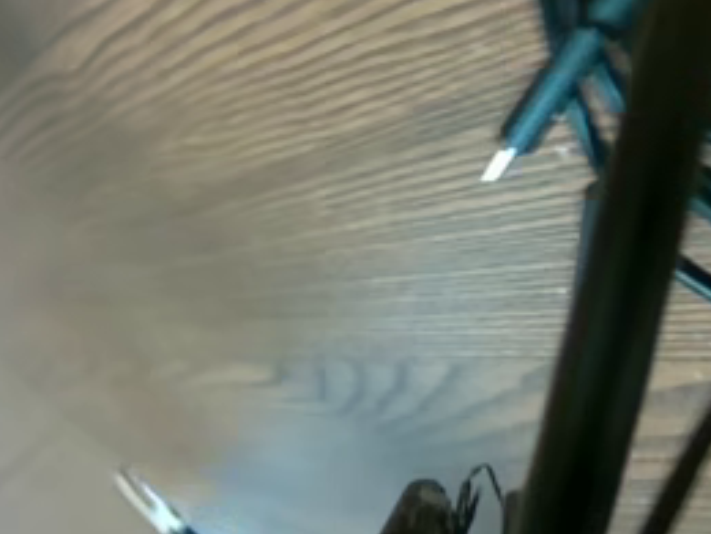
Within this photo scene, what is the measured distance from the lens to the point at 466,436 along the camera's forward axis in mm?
341

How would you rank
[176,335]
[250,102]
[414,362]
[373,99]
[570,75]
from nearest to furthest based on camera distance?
[570,75], [373,99], [250,102], [414,362], [176,335]

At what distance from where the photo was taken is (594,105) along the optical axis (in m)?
0.180

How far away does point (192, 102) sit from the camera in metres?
0.295

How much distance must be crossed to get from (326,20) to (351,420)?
0.223m

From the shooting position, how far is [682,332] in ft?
0.713

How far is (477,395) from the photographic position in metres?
0.311

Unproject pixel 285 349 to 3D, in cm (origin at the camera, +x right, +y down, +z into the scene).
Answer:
(-2.8, 3.4, 39.2)

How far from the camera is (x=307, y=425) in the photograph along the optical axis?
443 millimetres

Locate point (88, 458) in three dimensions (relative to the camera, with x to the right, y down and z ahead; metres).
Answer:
(-0.236, 0.172, 0.863)

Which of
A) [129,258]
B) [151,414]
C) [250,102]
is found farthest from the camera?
[151,414]

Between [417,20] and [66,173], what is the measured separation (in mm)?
249

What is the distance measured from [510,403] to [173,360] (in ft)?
0.827

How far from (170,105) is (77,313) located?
0.283 metres

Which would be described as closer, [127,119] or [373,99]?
[373,99]

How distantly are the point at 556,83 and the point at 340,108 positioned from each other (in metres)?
0.080

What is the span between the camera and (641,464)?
0.275m

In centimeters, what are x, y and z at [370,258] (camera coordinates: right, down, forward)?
(0.6, -0.3, 29.2)

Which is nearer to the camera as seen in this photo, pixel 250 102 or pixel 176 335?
pixel 250 102

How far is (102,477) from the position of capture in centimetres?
86.9

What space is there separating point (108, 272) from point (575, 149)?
12.69 inches

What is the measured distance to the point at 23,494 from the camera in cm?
83.4

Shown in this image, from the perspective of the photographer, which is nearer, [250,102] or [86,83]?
[250,102]
